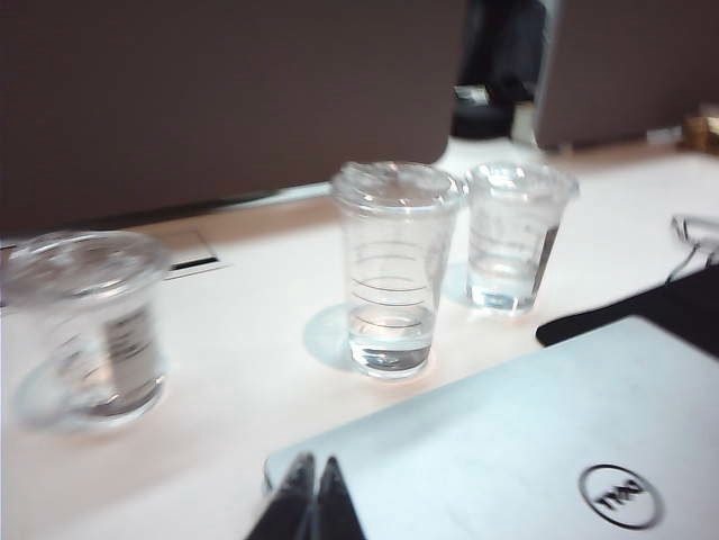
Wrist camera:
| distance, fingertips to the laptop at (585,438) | 27.0cm |
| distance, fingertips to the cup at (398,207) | 24.2cm |
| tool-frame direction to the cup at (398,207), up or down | down |
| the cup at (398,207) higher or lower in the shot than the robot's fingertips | higher |
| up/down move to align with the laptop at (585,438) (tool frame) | down by 16.3cm |
